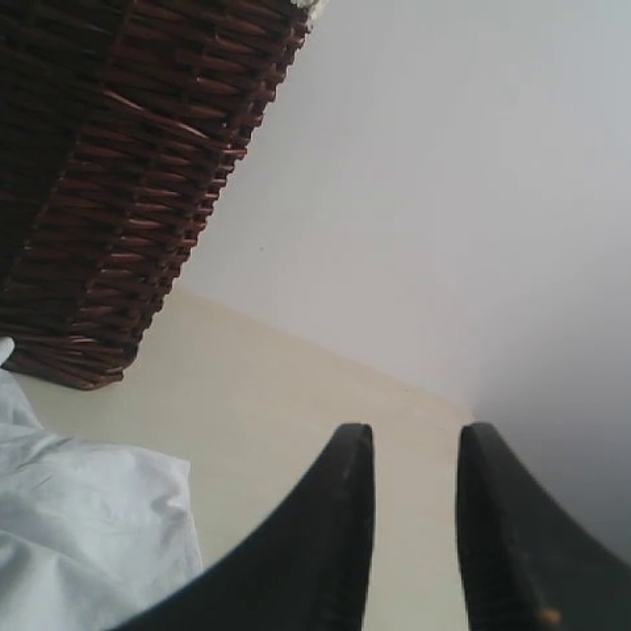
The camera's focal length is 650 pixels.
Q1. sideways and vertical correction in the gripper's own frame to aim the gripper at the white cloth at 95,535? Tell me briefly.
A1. Shift 174 millimetres to the left and 178 millimetres down.

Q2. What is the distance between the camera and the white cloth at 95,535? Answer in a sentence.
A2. In camera coordinates, the white cloth at 95,535 has a depth of 360 millimetres.

